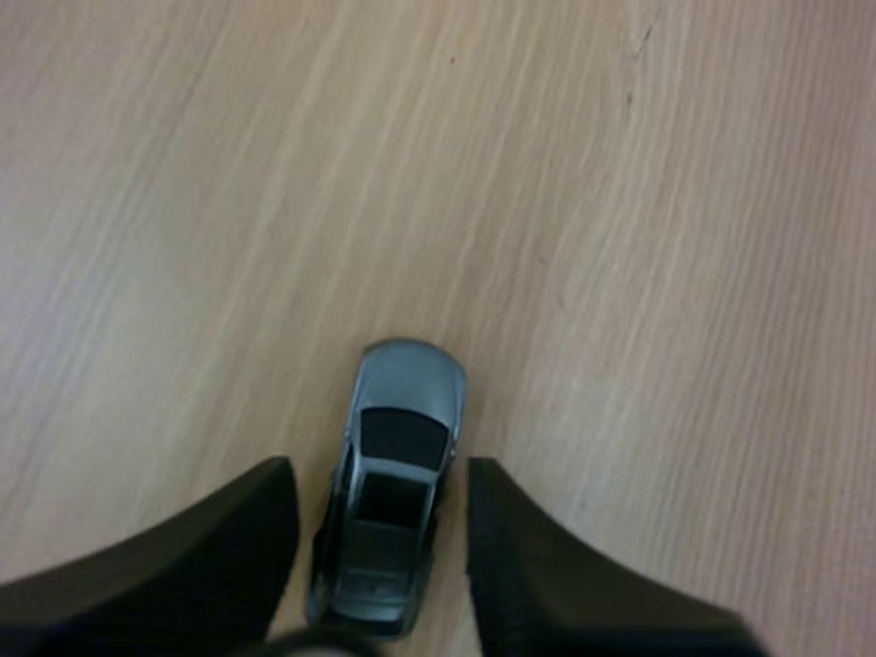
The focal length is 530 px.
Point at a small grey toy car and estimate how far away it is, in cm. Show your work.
Position in the image: (392, 498)
Edge pixels: (334, 475), (438, 499)
Apparent size = sqrt((438 - 334)^2 + (499 - 475)^2) = 107 px
Real size ≈ 2.3 cm
Depth = focal length * real size / apparent size = 530 * 2.3 / 107 = 11.4 cm
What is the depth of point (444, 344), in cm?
13.8
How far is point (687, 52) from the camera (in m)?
0.157
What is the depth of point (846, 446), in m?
0.148
